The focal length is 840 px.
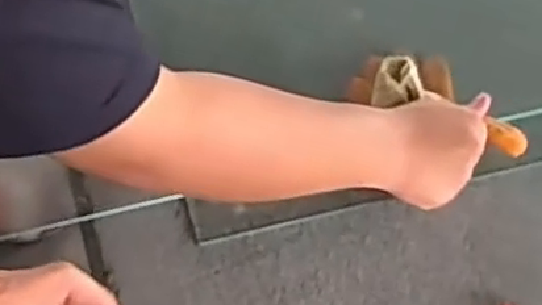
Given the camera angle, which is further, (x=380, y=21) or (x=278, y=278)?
(x=380, y=21)

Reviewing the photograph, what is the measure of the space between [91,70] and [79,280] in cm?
16.5

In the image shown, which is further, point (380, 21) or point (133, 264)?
point (380, 21)

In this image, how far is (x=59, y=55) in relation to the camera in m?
0.49

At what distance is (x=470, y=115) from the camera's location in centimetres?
73.9

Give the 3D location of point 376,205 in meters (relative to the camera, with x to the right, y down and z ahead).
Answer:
(0.100, 0.051, 0.797)

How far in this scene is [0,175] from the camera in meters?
1.60

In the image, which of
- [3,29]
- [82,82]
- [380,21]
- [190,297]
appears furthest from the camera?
[380,21]

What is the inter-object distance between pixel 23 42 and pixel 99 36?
5.3 cm

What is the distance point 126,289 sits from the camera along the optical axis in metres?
0.73

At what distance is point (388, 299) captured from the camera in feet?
2.46

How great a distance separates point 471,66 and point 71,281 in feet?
2.45

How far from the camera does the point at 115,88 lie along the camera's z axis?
1.728ft

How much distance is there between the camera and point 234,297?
2.431ft

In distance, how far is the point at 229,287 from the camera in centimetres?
74.4

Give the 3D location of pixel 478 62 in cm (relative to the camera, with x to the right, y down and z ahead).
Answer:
(25.0, -10.8, 103.1)

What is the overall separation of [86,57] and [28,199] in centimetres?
120.5

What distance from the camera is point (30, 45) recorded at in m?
0.47

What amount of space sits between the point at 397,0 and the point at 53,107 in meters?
0.65

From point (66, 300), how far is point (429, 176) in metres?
0.42

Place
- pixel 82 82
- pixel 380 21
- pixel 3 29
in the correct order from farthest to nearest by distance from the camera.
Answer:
pixel 380 21 → pixel 82 82 → pixel 3 29

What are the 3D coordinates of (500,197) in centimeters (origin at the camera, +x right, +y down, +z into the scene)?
(21.7, 4.3, 80.1)

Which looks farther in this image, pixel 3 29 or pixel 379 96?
pixel 379 96
